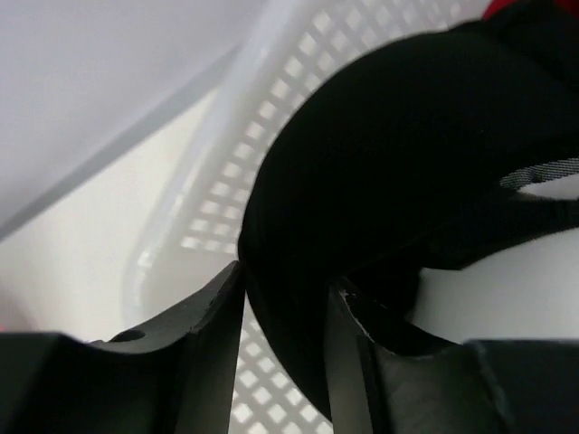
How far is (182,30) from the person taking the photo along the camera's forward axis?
248mm

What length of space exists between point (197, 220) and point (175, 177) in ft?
0.504

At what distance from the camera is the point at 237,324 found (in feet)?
0.408

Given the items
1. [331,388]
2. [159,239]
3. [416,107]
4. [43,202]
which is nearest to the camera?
[331,388]

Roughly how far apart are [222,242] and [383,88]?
0.348ft

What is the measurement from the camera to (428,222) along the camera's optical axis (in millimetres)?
127

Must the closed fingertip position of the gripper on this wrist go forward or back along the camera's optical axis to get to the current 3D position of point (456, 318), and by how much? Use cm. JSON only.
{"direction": "back", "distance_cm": 1.8}

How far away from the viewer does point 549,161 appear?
0.128 m

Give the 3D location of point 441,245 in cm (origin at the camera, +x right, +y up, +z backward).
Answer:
(5.7, -0.9, -13.1)

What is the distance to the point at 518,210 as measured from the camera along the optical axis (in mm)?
123

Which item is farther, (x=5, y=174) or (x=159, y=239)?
(x=5, y=174)

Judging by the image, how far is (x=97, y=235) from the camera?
1.163ft

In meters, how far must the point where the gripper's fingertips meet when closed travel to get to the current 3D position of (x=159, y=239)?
0.060

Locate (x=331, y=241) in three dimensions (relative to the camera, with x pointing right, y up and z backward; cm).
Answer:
(1.6, -0.8, -13.6)

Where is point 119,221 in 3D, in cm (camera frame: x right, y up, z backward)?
(-16.3, -0.2, -33.9)

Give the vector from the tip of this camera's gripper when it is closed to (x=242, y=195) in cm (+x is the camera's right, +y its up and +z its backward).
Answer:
(-1.9, 3.2, -2.4)

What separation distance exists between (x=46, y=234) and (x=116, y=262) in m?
0.126

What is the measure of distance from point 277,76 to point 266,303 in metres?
0.092

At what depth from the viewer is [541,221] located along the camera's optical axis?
119mm

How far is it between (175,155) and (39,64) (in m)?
0.111

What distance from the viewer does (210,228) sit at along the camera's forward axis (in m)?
0.174

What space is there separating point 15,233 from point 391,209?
1.571 ft

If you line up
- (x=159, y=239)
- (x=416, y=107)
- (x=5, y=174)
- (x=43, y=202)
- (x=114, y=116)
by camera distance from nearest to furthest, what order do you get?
(x=416, y=107) < (x=159, y=239) < (x=114, y=116) < (x=5, y=174) < (x=43, y=202)

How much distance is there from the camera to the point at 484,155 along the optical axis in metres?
0.129

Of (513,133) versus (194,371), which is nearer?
(194,371)

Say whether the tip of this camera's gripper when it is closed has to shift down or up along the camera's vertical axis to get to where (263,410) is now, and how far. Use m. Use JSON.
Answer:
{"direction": "down", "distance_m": 0.067}

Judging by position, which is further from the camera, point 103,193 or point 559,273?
point 103,193
